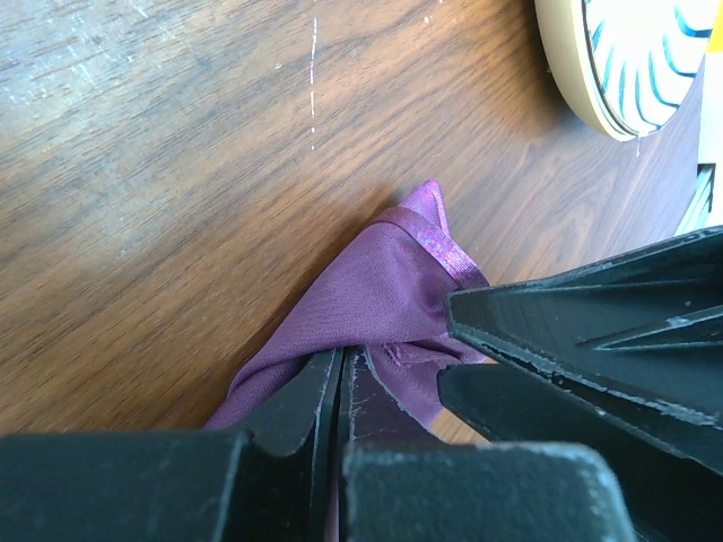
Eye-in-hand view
Prompt: Depth-wise, which is further back, the spot at x=504, y=36 or the spot at x=231, y=73?
Response: The spot at x=504, y=36 is further away.

Prompt: Is it more than 3.6 cm from the camera to the spot at x=17, y=149?
Response: Yes

Prompt: Please compute the straight-line distance between the spot at x=231, y=73 and the spot at x=224, y=488.
Response: Straight line: 10.9 cm.

Prompt: I'm trying to tell which is farther from the camera, the spot at x=224, y=488 or the spot at x=465, y=399.
Response: The spot at x=465, y=399 lies farther out.

Prompt: Q: distance between the spot at x=376, y=63 and the spot at x=17, y=149?
Response: Around 10.6 cm, point to point.

Prompt: camera to the spot at x=376, y=63 distance pls
Response: 14.9 cm from the camera.

Prompt: Say the depth of the spot at x=438, y=239.
Response: About 14.0 cm from the camera.

